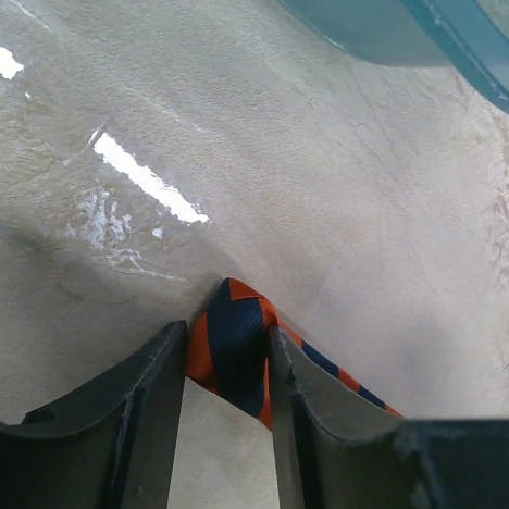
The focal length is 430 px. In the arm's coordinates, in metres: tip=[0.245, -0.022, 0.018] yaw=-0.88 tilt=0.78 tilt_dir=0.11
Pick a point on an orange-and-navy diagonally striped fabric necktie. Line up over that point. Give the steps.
Orange-and-navy diagonally striped fabric necktie: at (226, 356)
Going straight down, the gripper lands at: (226, 334)
Error right in the picture ~ -0.004 m
Error up in the picture ~ -0.005 m
Picture right, in the arm's axes = (cos(yaw), sin(yaw)) = (cos(-0.88), sin(-0.88)) = (0.637, -0.771)
Picture up, in the arm's axes = (-sin(yaw), cos(yaw)) = (0.771, 0.637)
Move = error right * picture right + error up * picture up = -0.004 * (0.637, -0.771) + (-0.005) * (0.771, 0.637) = (-0.006, 0.000) m
Goal = tip + move = (0.245, -0.022) + (-0.006, 0.000) = (0.239, -0.022) m
Length of the move = sqrt((-0.006)**2 + 0.000**2) = 0.006 m
Already lined up (within 0.02 m)? 0.006 < 0.02, so yes
